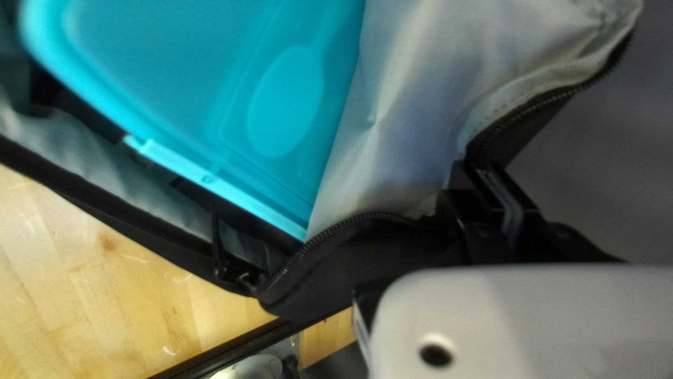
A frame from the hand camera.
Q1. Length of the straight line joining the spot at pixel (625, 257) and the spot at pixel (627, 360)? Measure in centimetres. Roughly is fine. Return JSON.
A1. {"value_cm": 54}

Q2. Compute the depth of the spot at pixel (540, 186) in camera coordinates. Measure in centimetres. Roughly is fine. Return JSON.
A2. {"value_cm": 56}

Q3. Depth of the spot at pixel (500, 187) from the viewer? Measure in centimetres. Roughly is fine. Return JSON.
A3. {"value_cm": 14}

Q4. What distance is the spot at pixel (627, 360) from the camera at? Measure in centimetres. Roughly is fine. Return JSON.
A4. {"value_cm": 6}

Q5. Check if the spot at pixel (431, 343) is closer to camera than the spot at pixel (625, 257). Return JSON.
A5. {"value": true}

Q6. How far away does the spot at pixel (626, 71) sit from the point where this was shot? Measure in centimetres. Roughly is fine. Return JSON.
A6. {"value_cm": 45}

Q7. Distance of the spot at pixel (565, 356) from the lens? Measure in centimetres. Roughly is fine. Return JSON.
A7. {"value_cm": 6}

